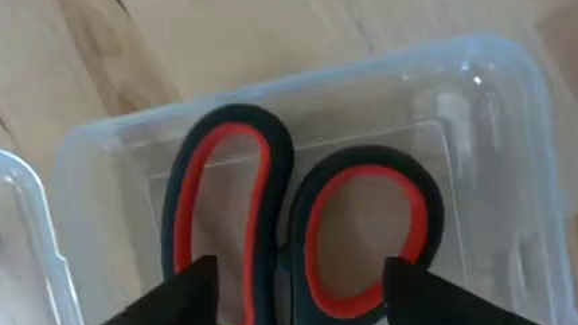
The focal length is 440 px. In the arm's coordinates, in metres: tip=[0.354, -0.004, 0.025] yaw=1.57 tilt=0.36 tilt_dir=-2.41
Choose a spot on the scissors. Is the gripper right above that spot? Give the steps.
Scissors: pixel (291, 269)
Going straight down, the gripper lands at: (305, 269)
Gap right in the image ≈ -0.004 m
Gap up in the image ≈ -0.001 m
Image right, in the arm's axes = (cos(yaw), sin(yaw)) = (cos(1.57), sin(1.57)) = (0.001, 1.000)
Image up, in the arm's axes = (-sin(yaw), cos(yaw)) = (-1.000, 0.001)
Move = gap right * image right + gap up * image up = -0.004 * (0.001, 1.000) + (-0.001) * (-1.000, 0.001) = (0.001, -0.004) m
Goal = tip + move = (0.354, -0.004) + (0.001, -0.004) = (0.355, -0.008) m
Length of the move = sqrt(0.001^2 + (-0.004)^2) = 0.004 m
Lined up (within 0.02 m)? 0.004 < 0.02, so yes
